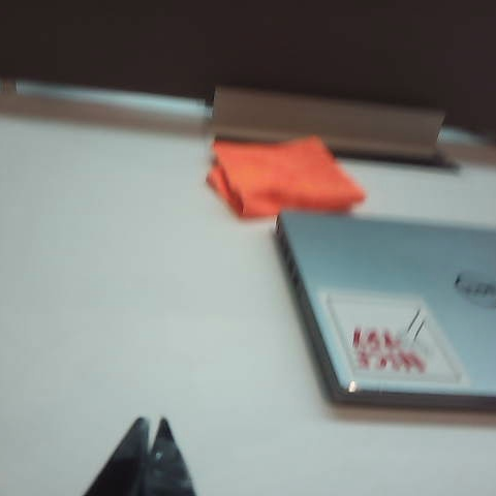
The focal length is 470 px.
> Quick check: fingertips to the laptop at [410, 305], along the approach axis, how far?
around 9.9 in
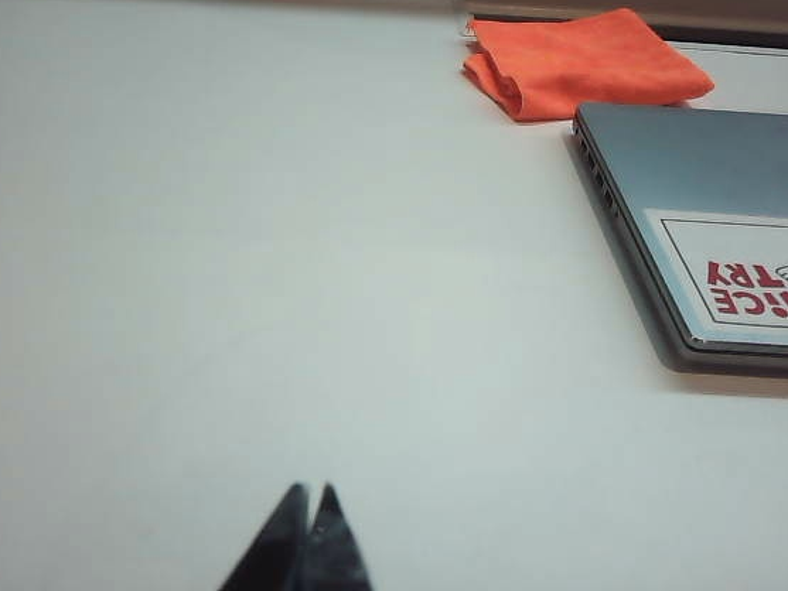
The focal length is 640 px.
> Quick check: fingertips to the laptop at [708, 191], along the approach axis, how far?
around 10.6 in
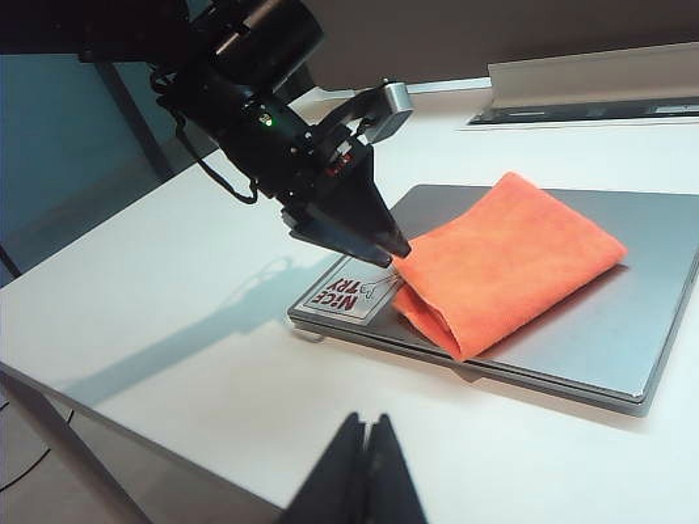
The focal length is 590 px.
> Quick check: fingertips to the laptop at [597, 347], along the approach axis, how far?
around 9.2 in
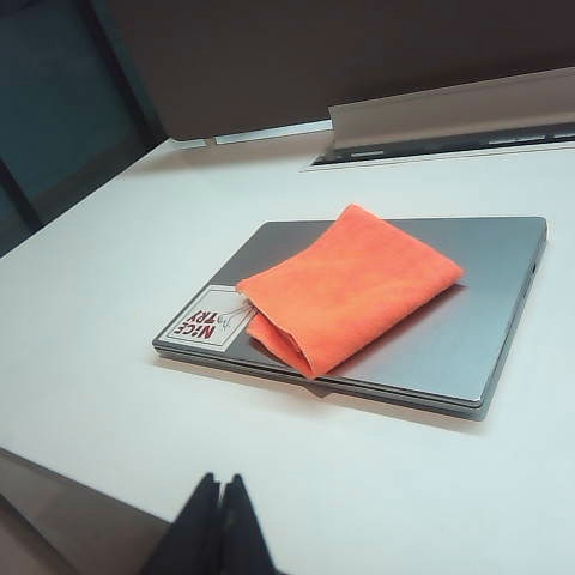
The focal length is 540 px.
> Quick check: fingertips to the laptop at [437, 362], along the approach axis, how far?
around 9.8 in
